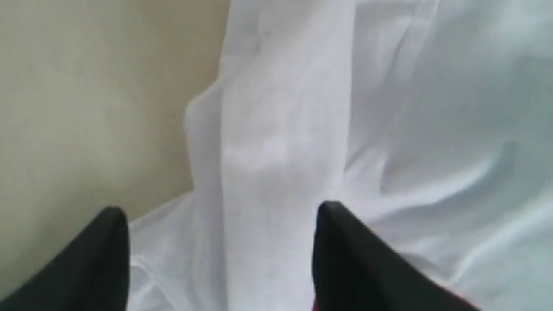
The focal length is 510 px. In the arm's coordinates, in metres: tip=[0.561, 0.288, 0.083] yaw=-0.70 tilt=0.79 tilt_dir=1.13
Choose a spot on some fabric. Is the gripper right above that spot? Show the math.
Fabric: at (385, 89)
Going straight down, the gripper lands at: (264, 271)
Offset right in the image ≈ 0.048 m
Offset up in the image ≈ 0.066 m
Image right, in the arm's axes = (cos(yaw), sin(yaw)) = (cos(-0.70), sin(-0.70)) = (0.765, -0.644)
Image up, in the arm's axes = (-sin(yaw), cos(yaw)) = (0.644, 0.765)
Move = offset right · image right + offset up · image up = 0.048 · (0.765, -0.644) + 0.066 · (0.644, 0.765) = (0.079, 0.020) m
Target = tip + move = (0.561, 0.288) + (0.079, 0.020) = (0.640, 0.308) m
Length of the move = √(0.079² + 0.020²) = 0.081 m
Lined up (within 0.02 m)? 0.081 ≥ 0.02, so no
